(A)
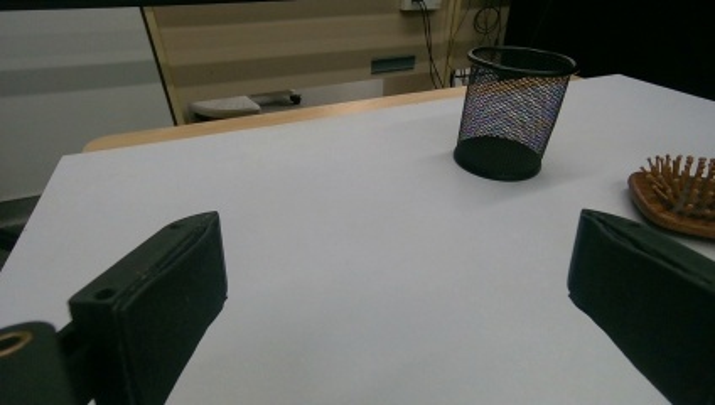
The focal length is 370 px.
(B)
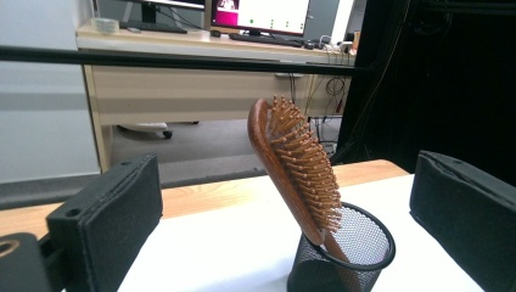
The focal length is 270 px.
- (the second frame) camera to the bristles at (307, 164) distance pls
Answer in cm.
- Approx. 19.7 centimetres.
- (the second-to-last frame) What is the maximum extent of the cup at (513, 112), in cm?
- Approx. 12.6 centimetres.
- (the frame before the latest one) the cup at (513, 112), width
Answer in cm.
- Approx. 7.7 centimetres.
